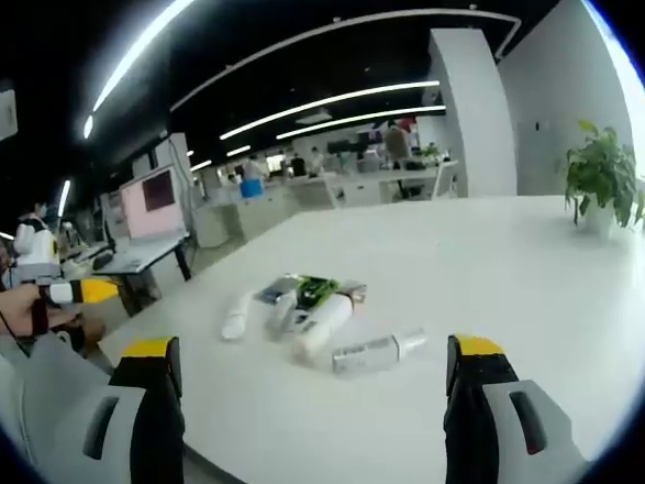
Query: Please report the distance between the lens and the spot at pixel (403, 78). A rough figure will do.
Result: ~350 centimetres
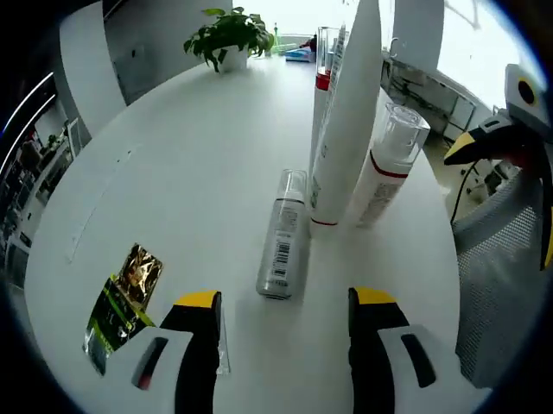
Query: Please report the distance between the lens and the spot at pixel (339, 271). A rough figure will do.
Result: ~15 centimetres
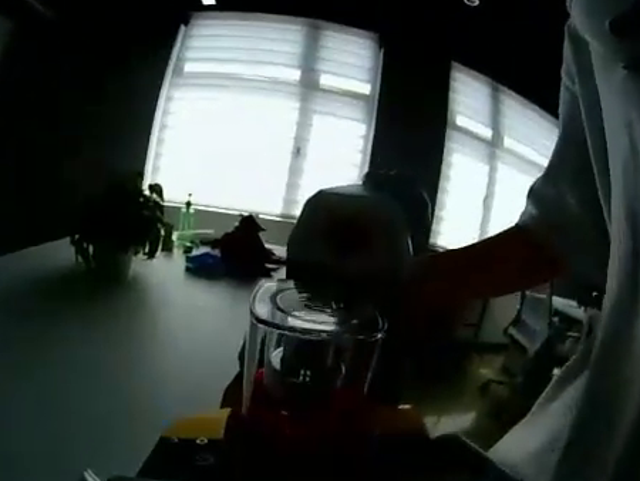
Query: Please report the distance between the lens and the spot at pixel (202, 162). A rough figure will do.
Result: ~222 centimetres
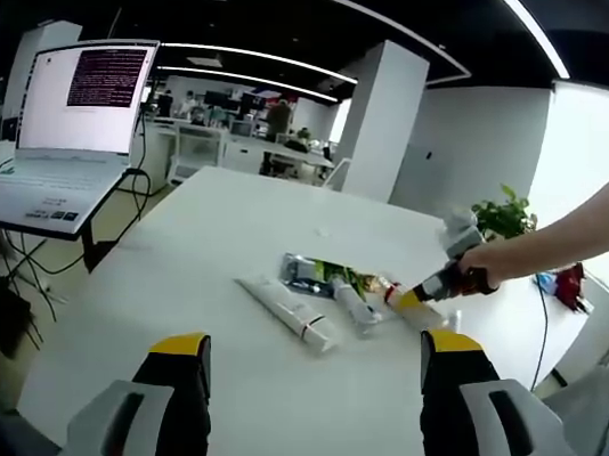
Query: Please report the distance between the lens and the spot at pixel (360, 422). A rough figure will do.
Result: ~20 centimetres
